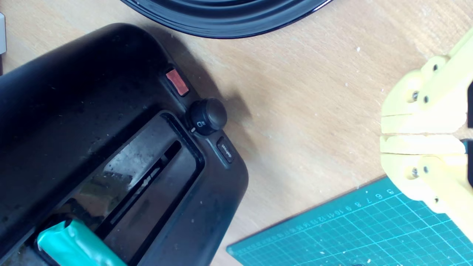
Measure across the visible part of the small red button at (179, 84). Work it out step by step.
Real size ~ 2.4 cm
Edge pixels: (170, 71), (185, 94)
Size in the image = sqrt((185 - 170)**2 + (94 - 71)**2) = 27 px
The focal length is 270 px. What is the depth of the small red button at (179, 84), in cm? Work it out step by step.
Depth = focal length * real size / size in the image = 270 * 2.4 / 27 = 24.0 cm
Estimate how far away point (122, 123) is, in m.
0.200
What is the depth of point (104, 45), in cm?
21.7
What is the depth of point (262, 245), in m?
0.444
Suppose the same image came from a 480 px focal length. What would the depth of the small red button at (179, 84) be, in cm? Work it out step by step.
Depth = focal length * real size / size in the image = 480 * 2.4 / 27 = 42.7 cm
